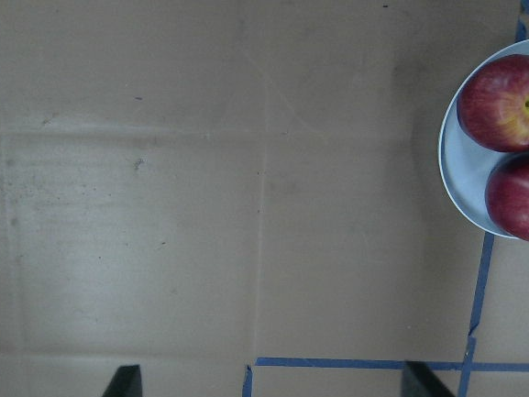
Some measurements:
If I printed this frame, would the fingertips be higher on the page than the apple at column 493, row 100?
no
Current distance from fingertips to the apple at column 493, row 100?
30.0cm
